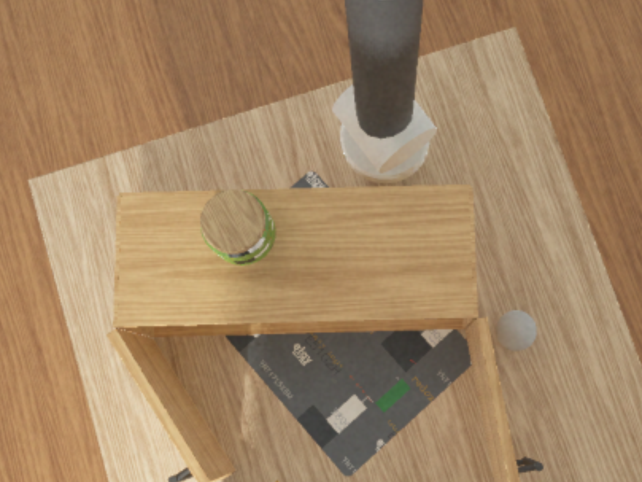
Q: In three-dimensional space, how far apart are the jar located at (237, 226) and the ball located at (515, 330), in feet? Return JSON.
A: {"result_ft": 1.4}
Q: Is the ball located at (515, 330) nearer than 10 feet to the camera or not? Return JSON.
A: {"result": true}
Q: depth from camera for the spot at (493, 460)
Measure in feet. Return JSON.
A: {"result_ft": 4.5}
Q: In this photo, does the jar located at (237, 226) lie less than 2 feet from the point the shot was taken from? Return JSON.
A: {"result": false}
